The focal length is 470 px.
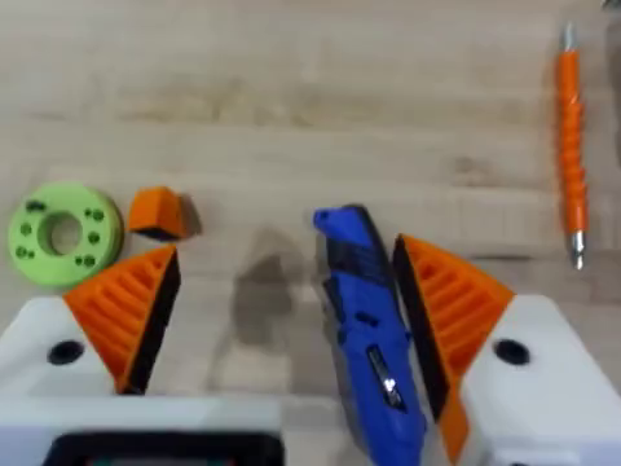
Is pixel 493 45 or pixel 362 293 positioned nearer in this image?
pixel 362 293

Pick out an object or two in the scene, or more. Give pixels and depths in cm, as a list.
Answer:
- screwdriver [572,143]: 40.1 cm

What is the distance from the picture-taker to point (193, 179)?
40.0 cm

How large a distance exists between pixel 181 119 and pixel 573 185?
0.330 metres

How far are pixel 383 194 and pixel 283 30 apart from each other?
0.173m

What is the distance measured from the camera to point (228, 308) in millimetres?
388

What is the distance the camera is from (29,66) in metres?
0.410

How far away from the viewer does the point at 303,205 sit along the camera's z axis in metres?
0.400

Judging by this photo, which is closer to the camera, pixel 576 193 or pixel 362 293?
pixel 362 293

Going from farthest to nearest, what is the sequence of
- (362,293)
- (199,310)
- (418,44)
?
(418,44), (199,310), (362,293)

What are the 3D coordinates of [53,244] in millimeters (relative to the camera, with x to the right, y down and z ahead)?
(-219, 9, 388)

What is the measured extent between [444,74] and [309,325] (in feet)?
0.806

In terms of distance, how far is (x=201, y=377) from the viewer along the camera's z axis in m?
0.382

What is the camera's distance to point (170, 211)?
352mm

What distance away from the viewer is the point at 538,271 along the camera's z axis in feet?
1.313

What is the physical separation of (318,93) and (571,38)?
0.222 metres

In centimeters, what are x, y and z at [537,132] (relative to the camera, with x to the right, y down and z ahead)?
(19.1, -8.5, 41.5)

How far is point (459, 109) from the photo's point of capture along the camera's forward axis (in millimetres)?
416
